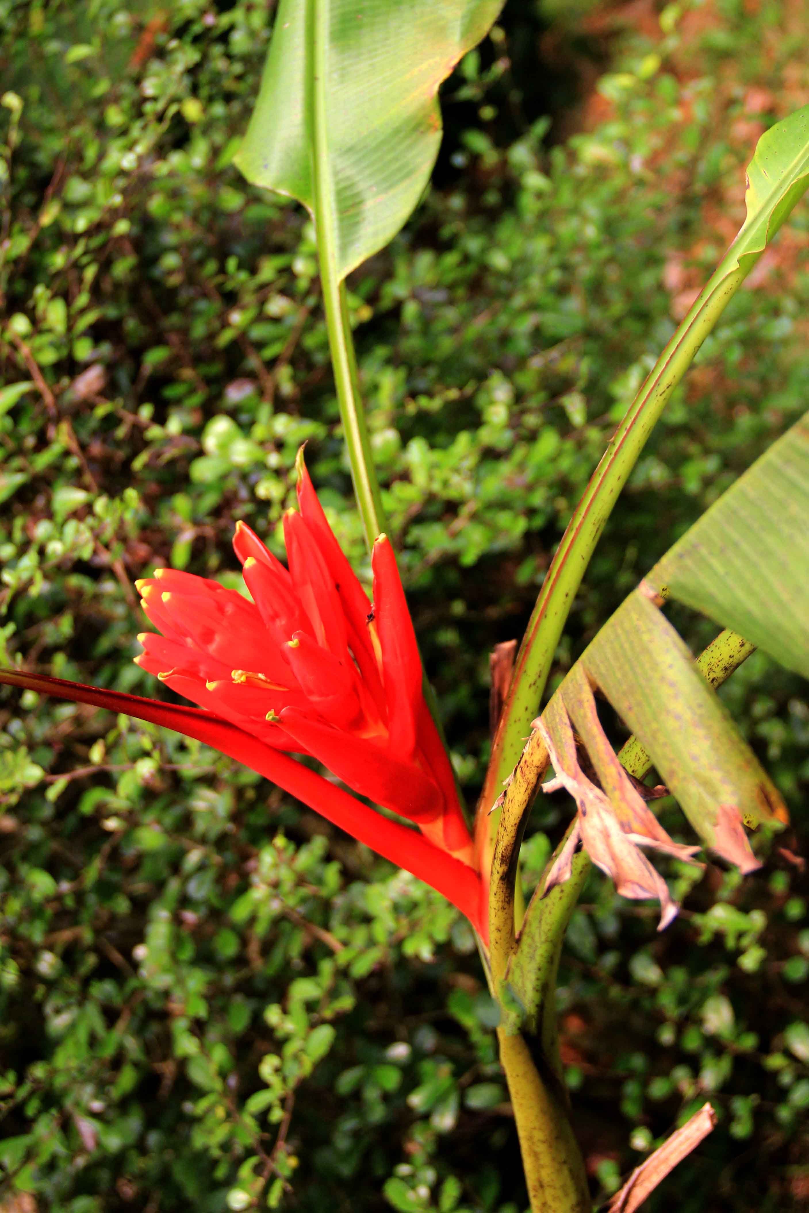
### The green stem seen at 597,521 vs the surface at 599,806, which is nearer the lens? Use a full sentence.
From the camera's viewpoint, the closer of the green stem seen at 597,521 and the surface at 599,806 is the surface at 599,806.

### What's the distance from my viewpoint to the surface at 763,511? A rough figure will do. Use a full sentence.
Looking through the camera, the surface at 763,511 is about 45 centimetres away.

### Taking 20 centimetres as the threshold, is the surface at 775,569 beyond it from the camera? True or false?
True.

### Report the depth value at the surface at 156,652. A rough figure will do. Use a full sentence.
The surface at 156,652 appears at a camera distance of 53 centimetres.

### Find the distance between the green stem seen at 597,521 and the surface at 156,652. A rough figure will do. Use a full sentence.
As the crow flies, the green stem seen at 597,521 to the surface at 156,652 is 22 centimetres.

